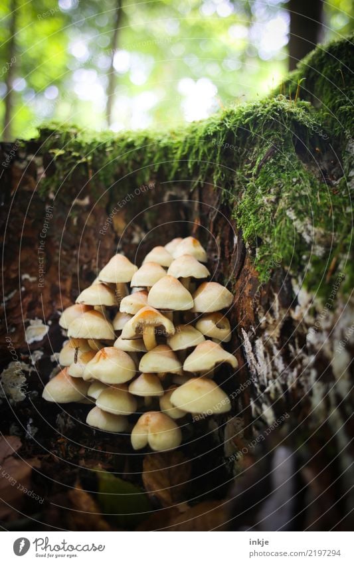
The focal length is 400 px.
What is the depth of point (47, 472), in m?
0.263
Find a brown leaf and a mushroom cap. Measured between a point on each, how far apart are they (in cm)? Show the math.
Brown leaf: pixel (167, 477), depth ≈ 25.7 cm
Mushroom cap: pixel (200, 397), depth ≈ 24.4 cm
Difference in the image plane ≈ 5.9 cm
Depth difference = 25.7 - 24.4 = 1.3 cm
Straight-line distance = √(difference in the image plane² + depth difference²) = √(5.9² + 1.3²) = 6.0 cm
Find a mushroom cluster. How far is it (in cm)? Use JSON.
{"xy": [147, 345], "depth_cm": 27.4}
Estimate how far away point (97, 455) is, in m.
0.282
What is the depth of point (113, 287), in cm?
31.8
